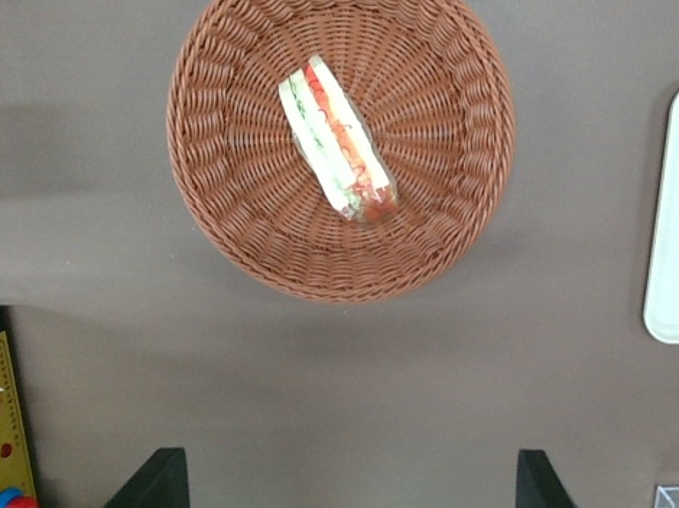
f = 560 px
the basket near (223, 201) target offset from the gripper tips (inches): left by 5.7 / up by 2.5 / forward by 14.1
